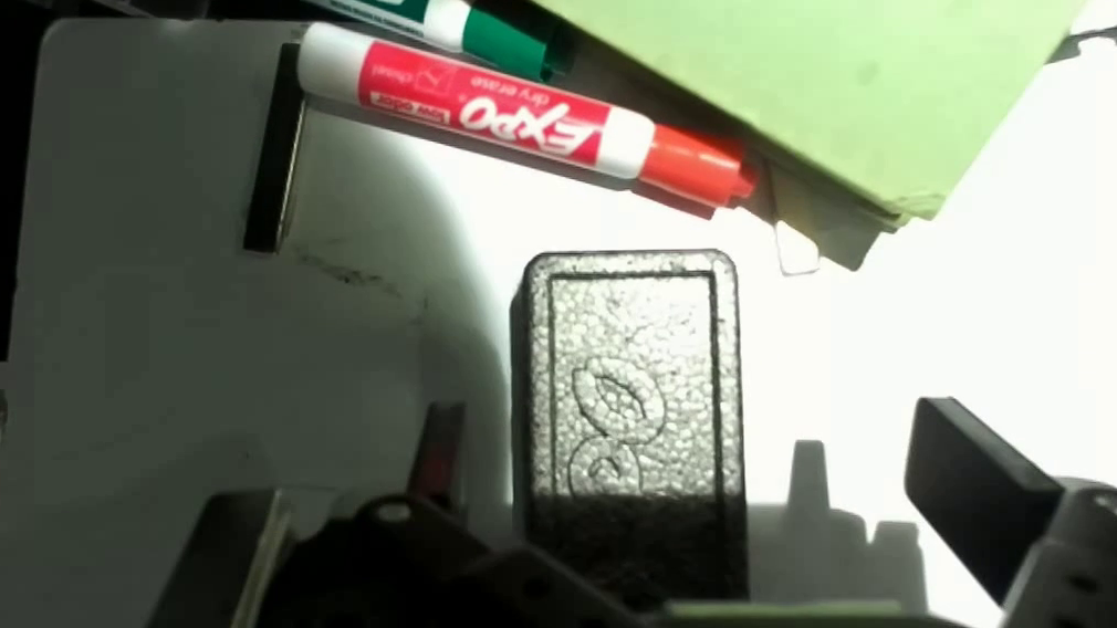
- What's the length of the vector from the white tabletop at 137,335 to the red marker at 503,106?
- 12.3 cm
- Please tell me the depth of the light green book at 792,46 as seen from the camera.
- 17.9 cm
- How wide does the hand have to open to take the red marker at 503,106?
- 1.7 cm
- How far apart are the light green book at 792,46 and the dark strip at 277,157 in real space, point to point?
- 13.6 cm
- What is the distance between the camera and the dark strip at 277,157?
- 22.2 cm
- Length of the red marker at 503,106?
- 11.9 cm
